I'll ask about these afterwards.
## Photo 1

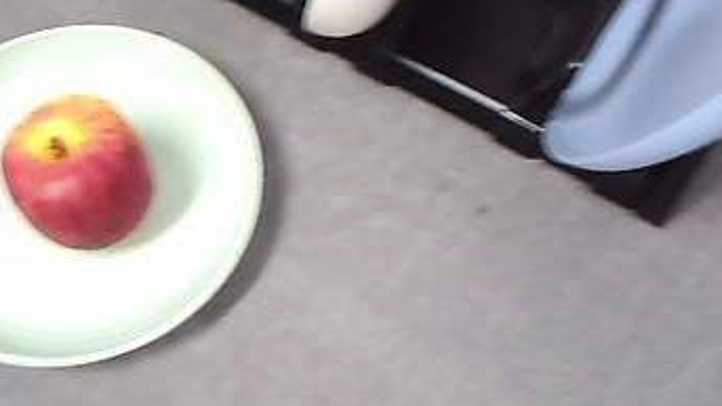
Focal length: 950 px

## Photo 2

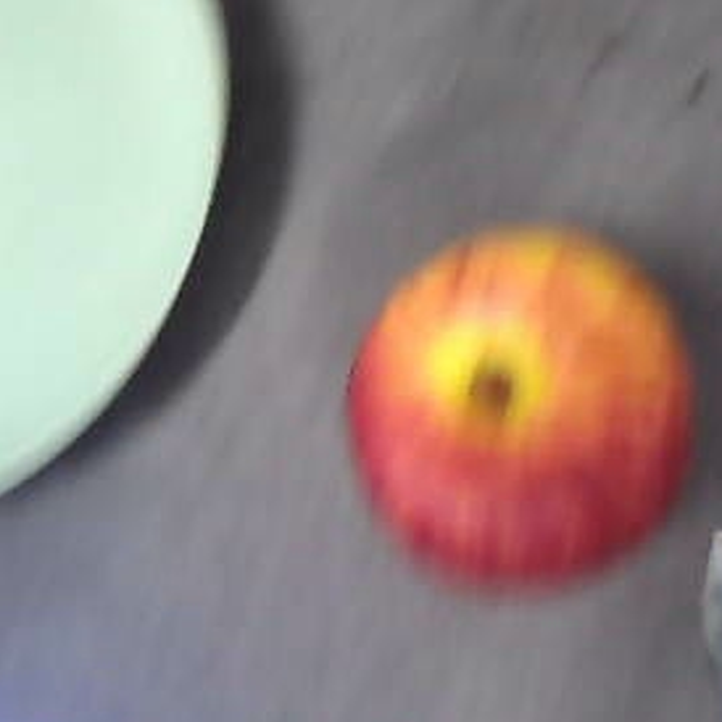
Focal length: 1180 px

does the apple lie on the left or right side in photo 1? Left
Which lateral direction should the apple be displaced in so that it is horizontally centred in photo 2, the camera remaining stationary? Left
